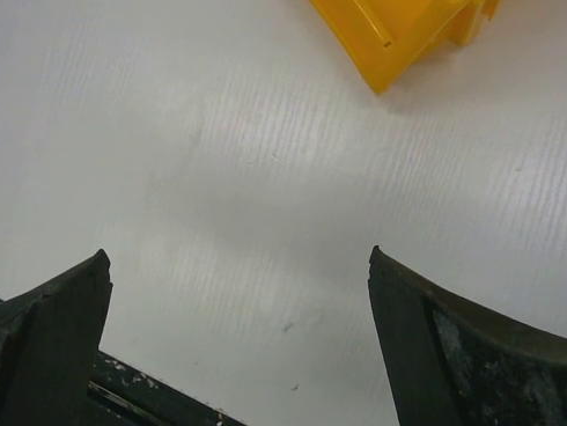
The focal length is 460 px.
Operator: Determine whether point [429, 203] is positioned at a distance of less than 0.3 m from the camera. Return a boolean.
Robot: true
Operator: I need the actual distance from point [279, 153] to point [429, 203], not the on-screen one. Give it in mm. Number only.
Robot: 92
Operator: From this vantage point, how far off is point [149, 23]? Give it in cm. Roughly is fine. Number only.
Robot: 31
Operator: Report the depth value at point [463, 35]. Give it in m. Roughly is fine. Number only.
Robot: 0.23
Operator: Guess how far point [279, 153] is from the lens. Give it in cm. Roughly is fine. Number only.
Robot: 28
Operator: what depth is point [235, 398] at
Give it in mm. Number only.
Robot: 287
